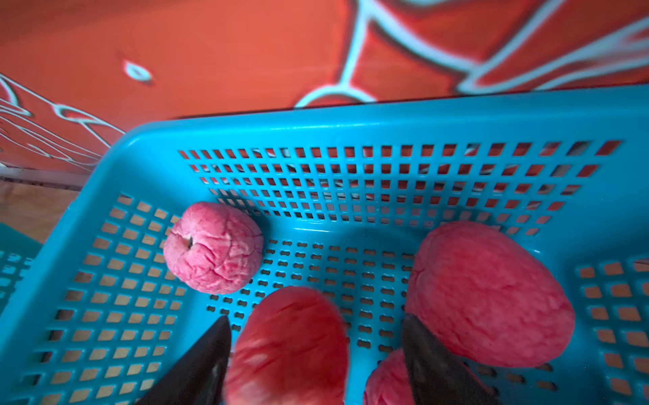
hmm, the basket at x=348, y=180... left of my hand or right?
right

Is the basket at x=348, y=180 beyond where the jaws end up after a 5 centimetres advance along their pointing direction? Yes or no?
Yes.

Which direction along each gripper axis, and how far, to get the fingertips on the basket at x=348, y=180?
2.0 centimetres right, then 2.9 centimetres up, then 8.0 centimetres forward.

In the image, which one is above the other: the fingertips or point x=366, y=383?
The fingertips.

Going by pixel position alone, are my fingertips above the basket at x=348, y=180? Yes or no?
No.

